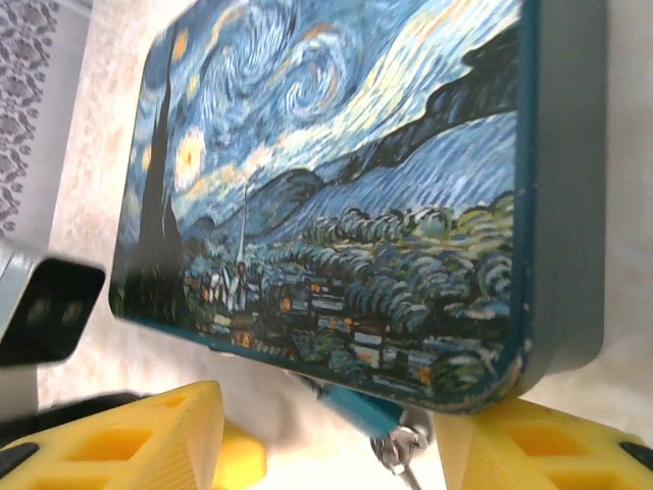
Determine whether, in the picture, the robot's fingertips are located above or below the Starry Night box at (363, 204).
below
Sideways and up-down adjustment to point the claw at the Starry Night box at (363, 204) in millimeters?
7 mm right and 45 mm up
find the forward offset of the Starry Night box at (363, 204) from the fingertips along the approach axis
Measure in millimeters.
10 mm
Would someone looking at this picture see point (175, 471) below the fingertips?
yes
